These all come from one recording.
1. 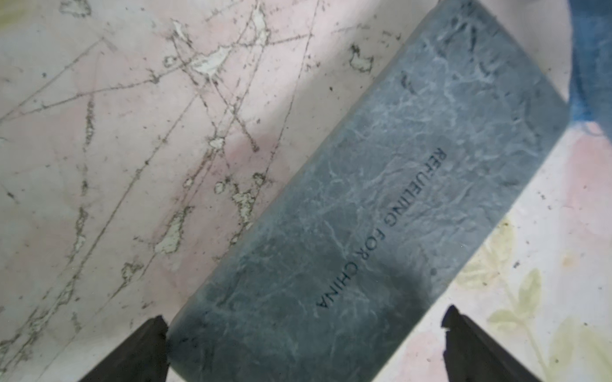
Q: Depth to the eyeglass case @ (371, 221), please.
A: 101 mm
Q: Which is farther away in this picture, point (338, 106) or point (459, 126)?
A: Point (338, 106)
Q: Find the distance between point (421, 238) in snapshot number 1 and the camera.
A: 105 mm
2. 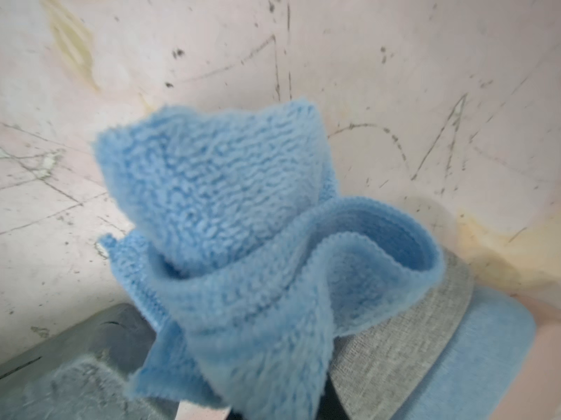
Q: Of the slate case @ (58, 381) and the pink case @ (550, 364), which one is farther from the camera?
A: The pink case
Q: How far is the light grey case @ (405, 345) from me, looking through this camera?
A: 133 mm
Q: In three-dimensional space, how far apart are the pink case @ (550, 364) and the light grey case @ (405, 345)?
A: 140 mm
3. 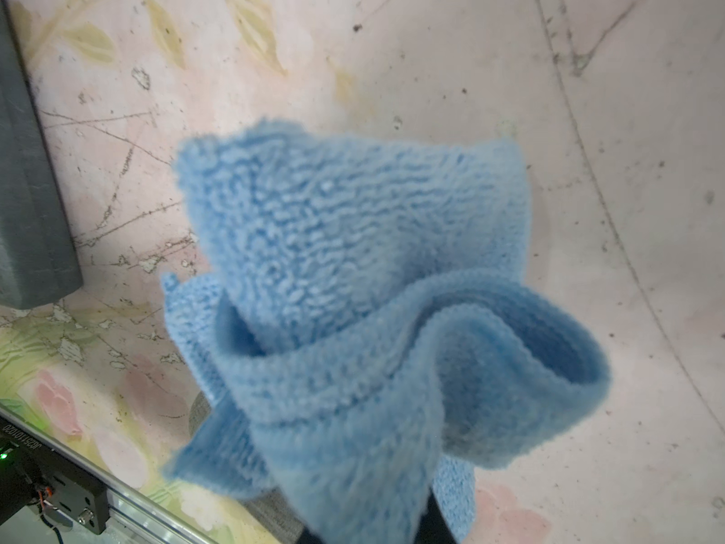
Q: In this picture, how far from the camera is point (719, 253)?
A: 91 mm
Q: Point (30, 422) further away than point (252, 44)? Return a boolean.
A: True
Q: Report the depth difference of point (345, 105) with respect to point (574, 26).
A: 28 mm
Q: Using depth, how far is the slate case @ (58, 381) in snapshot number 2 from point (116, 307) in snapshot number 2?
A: 37 mm
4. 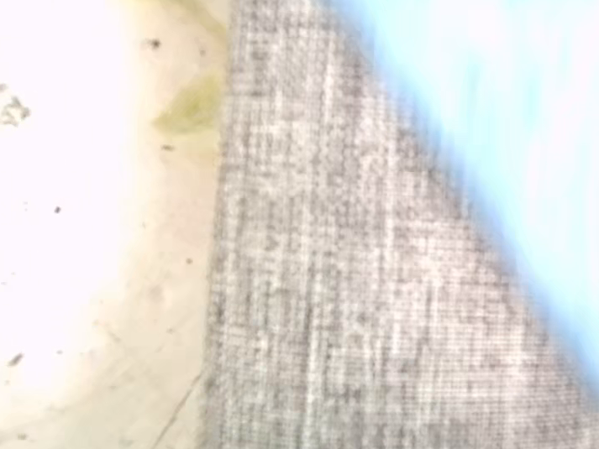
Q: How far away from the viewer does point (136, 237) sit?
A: 100 mm
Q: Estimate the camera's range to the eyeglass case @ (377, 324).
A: 66 mm
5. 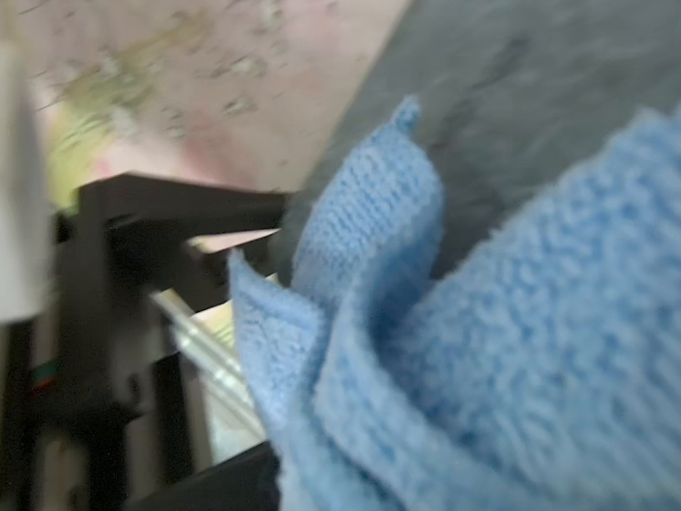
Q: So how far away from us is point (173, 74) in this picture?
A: 200 mm
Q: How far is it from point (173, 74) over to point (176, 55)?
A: 10 mm
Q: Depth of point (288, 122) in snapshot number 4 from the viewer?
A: 64 mm
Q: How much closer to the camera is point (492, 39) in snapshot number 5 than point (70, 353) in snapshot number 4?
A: 25 mm
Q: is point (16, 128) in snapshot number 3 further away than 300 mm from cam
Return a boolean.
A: False
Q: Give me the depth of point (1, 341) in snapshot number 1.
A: 116 mm
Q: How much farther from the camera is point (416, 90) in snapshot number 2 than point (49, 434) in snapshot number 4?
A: 29 mm
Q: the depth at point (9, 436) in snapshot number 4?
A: 101 mm
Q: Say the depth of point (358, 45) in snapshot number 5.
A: 135 mm
